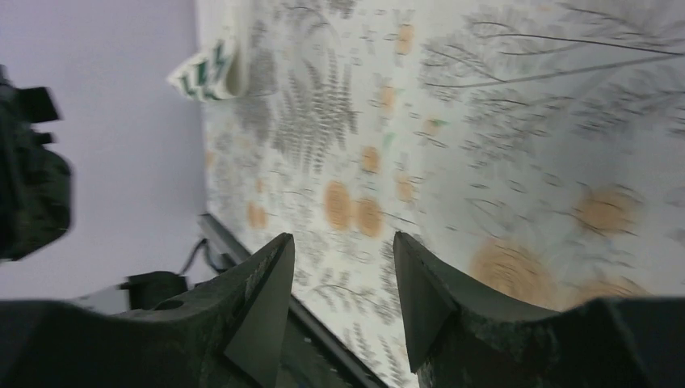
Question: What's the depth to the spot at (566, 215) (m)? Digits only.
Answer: 0.136

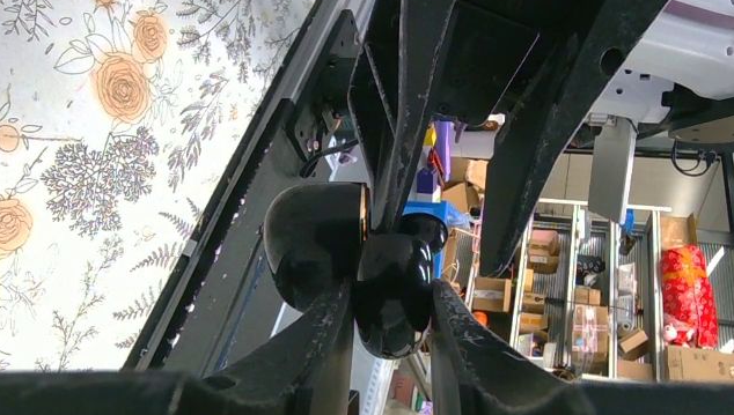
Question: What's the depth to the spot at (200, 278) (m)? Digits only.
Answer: 0.390

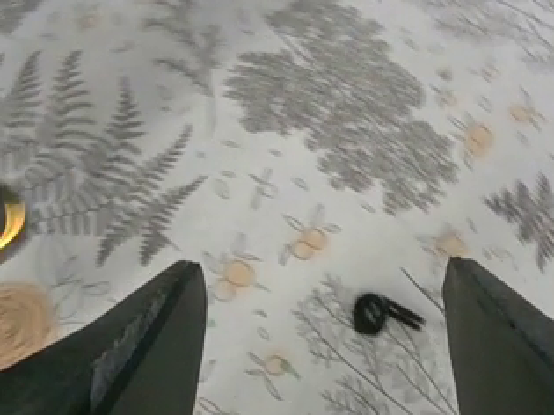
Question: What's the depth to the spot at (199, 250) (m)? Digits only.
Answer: 0.337

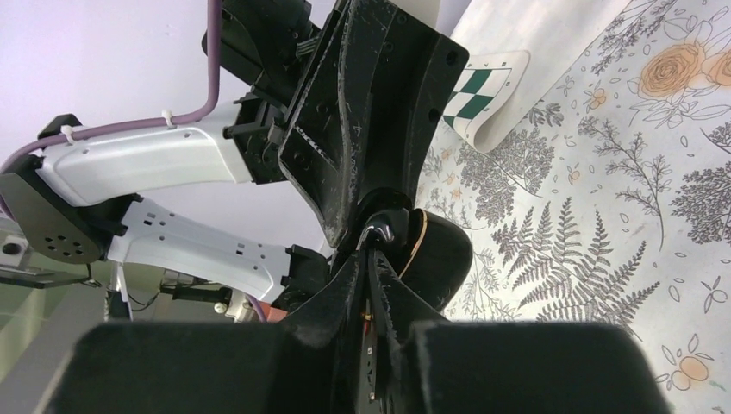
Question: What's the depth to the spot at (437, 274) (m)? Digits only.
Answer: 0.145

